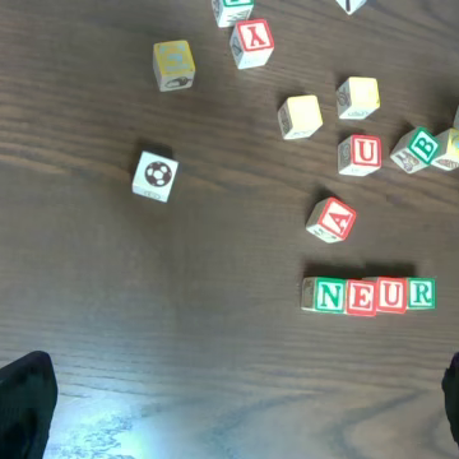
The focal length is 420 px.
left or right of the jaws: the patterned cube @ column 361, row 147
Right.
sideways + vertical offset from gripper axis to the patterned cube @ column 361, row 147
Right by 0.107m / down by 0.029m.
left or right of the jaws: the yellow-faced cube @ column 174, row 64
Left.
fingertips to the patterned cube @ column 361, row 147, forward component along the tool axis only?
Approx. 0.312m.
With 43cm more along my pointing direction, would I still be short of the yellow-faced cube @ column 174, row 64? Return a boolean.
False
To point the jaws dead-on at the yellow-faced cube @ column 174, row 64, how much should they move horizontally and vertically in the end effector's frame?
Left by 0.062m / up by 0.044m.
